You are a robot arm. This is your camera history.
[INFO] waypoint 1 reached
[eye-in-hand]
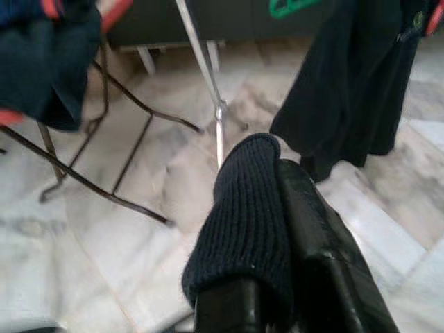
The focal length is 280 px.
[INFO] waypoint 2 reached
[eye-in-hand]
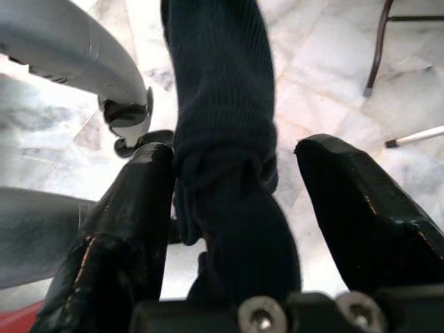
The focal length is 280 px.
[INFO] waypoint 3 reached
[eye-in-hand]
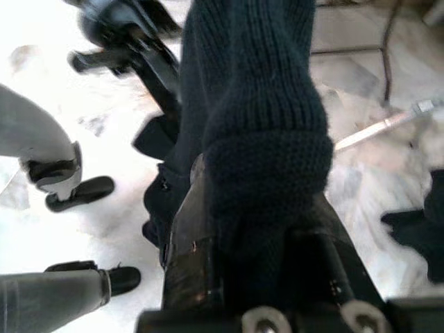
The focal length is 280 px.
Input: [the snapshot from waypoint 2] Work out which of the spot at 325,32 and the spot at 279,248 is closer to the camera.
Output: The spot at 279,248, it seems.
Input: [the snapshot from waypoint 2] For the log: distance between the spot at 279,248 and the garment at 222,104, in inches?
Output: Somewhere around 1.8 inches.
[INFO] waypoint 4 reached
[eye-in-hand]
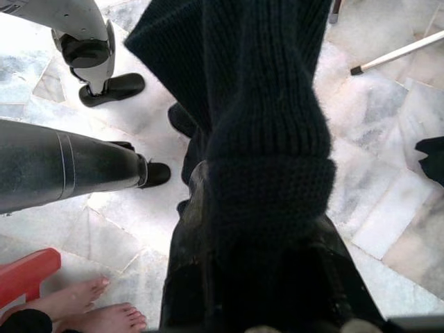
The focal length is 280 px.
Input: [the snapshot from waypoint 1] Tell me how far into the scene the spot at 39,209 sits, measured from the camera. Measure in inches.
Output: It's about 43.8 inches away.
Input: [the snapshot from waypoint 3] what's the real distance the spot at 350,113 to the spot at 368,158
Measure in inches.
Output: Roughly 7.0 inches.
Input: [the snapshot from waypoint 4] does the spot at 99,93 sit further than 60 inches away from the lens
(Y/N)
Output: N
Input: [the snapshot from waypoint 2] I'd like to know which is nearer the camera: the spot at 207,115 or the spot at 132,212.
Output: That would be the spot at 132,212.
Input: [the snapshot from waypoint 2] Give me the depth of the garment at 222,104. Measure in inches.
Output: Roughly 3.4 inches from the viewpoint.
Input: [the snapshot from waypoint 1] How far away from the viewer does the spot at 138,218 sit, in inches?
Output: Somewhere near 38.9 inches.
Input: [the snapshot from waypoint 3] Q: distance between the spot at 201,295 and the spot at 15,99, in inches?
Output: Best guess: 16.5 inches.
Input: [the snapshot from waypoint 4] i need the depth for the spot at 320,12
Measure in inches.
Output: Approximately 2.4 inches.
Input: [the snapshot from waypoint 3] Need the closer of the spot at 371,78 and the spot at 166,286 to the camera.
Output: The spot at 166,286, it seems.
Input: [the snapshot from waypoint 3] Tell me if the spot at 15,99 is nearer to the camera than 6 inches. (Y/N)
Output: N
